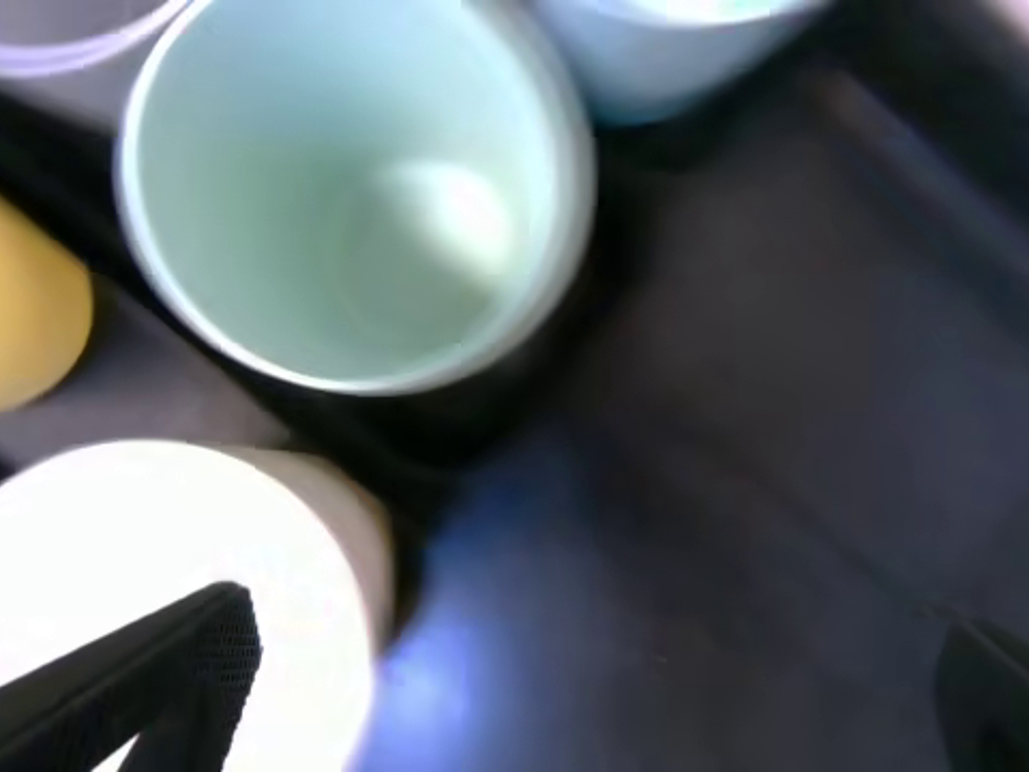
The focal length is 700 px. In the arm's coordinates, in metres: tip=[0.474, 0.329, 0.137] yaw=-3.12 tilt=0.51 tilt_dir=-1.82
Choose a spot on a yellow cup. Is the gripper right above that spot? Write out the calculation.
Yellow cup: at (1, 281)
Going straight down, the gripper lands at: (544, 507)
Error right in the image ≈ -0.118 m
Error up in the image ≈ 0.054 m
Image right, in the arm's axes = (cos(yaw), sin(yaw)) = (cos(-3.12), sin(-3.12)) = (-1.000, -0.022)
Image up, in the arm's axes = (-sin(yaw), cos(yaw)) = (0.022, -1.000)
Move = error right · image right + error up · image up = -0.118 · (-1.000, -0.022) + 0.054 · (0.022, -1.000) = (0.119, -0.051) m
Goal = tip + move = (0.474, 0.329) + (0.119, -0.051) = (0.593, 0.278) m
Length of the move = √(0.119² + (-0.051)²) = 0.129 m
Lined up (within 0.02 m)? 0.129 ≥ 0.02, so no
